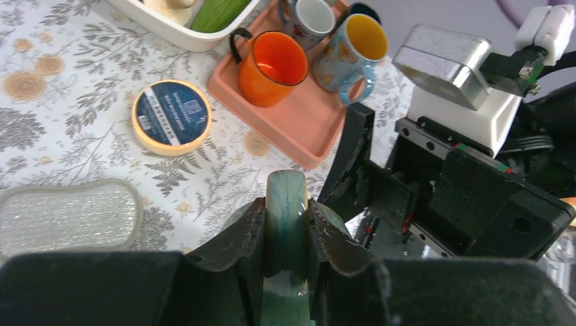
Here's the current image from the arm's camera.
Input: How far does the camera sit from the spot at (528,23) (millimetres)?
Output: Approximately 128 millimetres.
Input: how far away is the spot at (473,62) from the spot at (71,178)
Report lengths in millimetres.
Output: Approximately 437 millimetres.
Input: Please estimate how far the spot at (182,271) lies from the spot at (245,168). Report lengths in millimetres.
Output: Approximately 429 millimetres.
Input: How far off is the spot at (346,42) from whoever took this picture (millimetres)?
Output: Approximately 441 millimetres.
